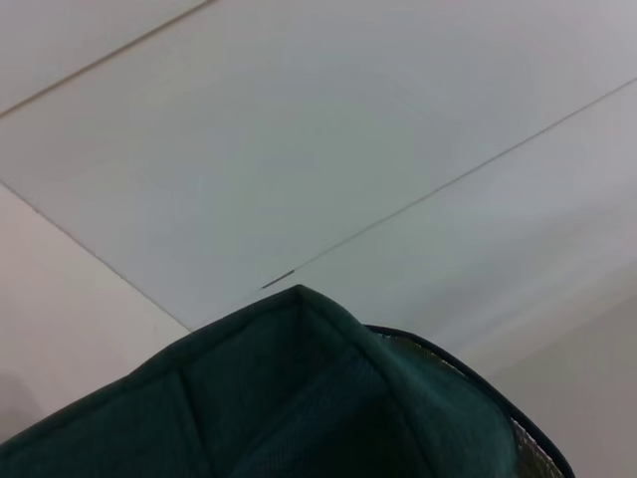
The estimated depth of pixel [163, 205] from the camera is 21.3in.
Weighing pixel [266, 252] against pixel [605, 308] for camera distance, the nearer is pixel [266, 252].
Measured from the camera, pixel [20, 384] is 13.2in away.
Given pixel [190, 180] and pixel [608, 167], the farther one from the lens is pixel [608, 167].
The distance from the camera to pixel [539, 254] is 40.8in.
